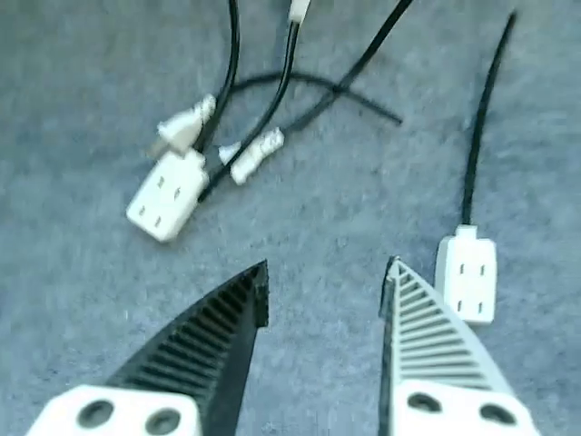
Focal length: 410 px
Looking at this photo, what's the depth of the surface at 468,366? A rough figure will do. 3 inches
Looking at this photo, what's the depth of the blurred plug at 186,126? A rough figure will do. 10 inches
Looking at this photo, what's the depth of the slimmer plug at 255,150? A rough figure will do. 10 inches
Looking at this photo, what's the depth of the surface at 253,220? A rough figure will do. 11 inches
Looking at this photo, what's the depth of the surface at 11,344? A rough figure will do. 11 inches
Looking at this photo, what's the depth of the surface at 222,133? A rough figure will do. 11 inches
